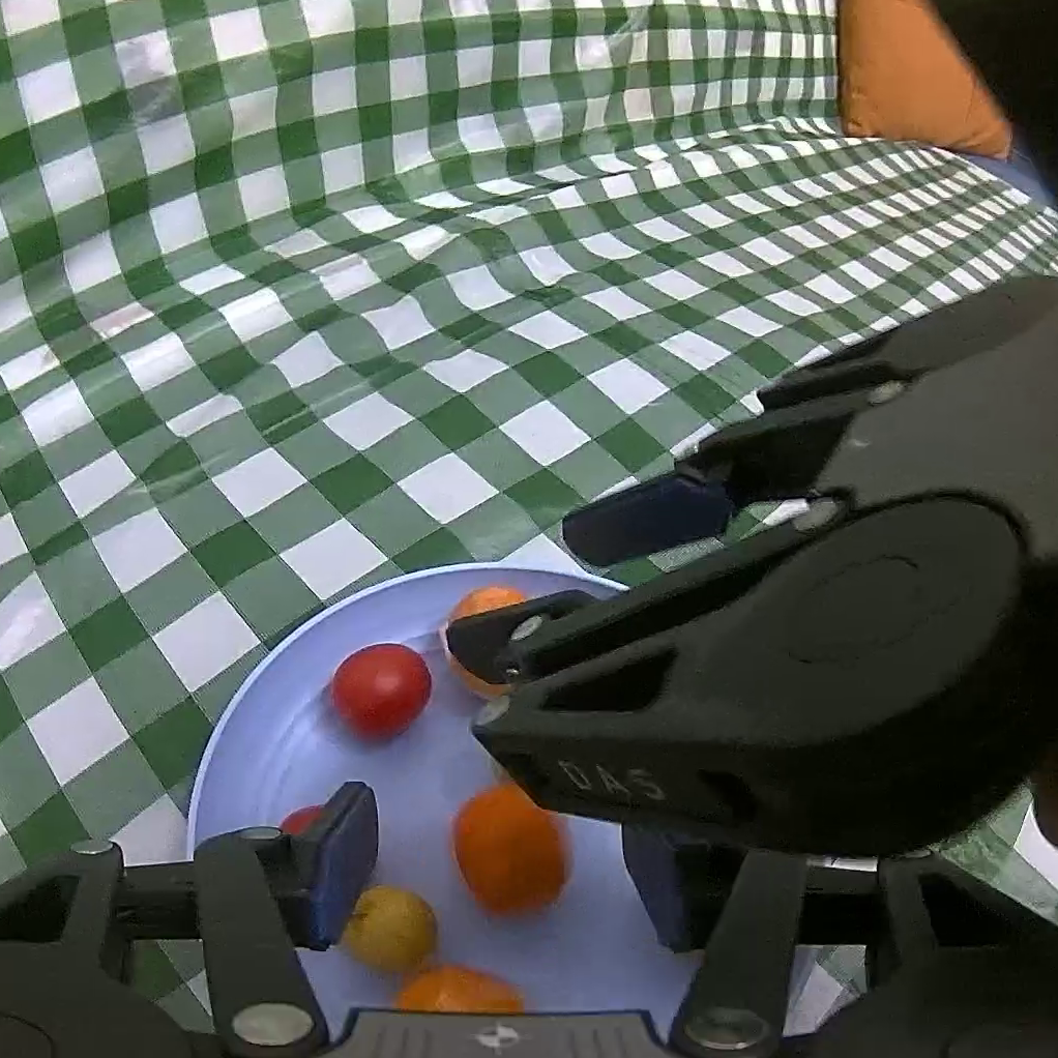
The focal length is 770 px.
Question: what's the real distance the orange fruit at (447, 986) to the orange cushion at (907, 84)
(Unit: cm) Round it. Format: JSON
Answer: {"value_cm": 114}

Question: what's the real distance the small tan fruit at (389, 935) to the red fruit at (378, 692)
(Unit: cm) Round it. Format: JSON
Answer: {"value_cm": 8}

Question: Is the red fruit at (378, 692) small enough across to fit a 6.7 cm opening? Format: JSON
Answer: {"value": true}

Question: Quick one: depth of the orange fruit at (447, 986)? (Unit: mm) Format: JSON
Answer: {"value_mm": 187}

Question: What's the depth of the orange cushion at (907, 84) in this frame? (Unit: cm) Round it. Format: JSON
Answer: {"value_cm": 75}

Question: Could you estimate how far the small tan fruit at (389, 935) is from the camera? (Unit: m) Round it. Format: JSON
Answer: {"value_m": 0.20}

